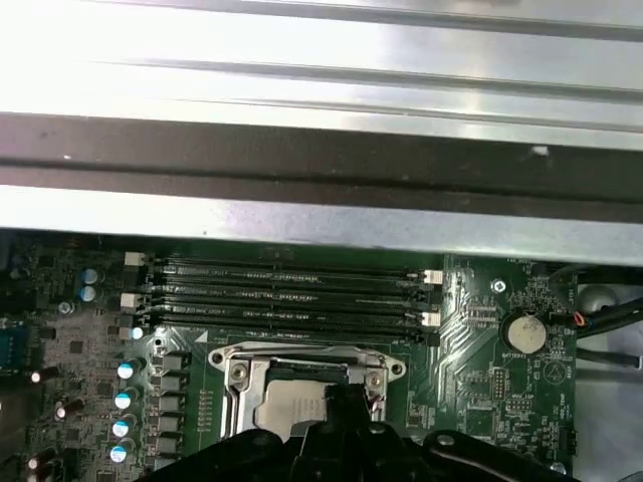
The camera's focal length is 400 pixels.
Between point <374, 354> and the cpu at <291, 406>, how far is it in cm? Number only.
4.9
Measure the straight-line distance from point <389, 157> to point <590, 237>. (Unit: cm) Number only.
3.4
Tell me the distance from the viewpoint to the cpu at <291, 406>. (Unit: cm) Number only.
20.0
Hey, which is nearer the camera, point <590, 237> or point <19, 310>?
point <590, 237>
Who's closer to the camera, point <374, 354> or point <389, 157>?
point <389, 157>
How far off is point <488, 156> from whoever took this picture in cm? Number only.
6.2
